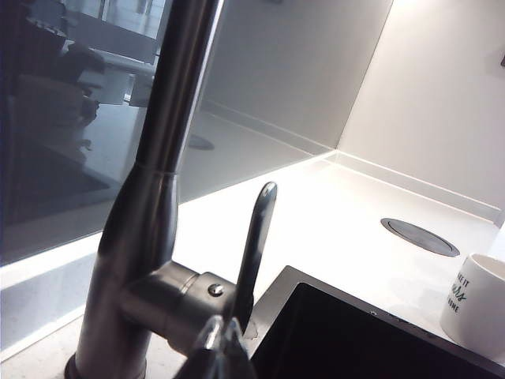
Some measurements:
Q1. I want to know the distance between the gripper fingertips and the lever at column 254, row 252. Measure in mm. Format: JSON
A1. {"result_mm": 61}

